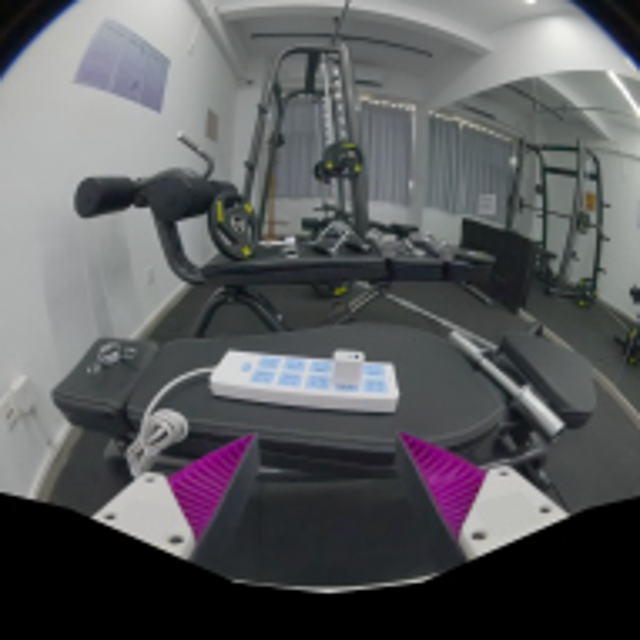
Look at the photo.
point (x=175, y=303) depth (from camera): 6.7 feet
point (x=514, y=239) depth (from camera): 7.1 feet
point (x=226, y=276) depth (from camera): 3.2 feet
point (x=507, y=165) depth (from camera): 13.4 feet
